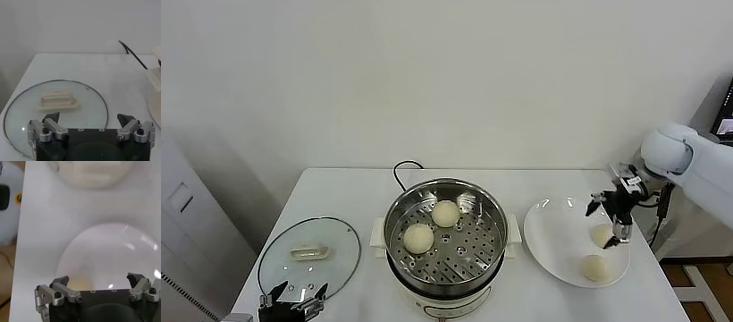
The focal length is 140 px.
| distance between the point at x=33, y=303 and the plate located at x=111, y=243 (centimeters) | 27 |
| distance camera to the plate located at x=111, y=243 (centimeters) | 41 |
| the point at x=19, y=202 depth from viewpoint (centimeters) | 93 |
| viewer distance to the point at x=33, y=303 (centimeters) | 39 |
| the point at x=6, y=307 depth from viewpoint (centimeters) | 109 |
| viewer distance to the point at x=134, y=224 (centimeters) | 43 |
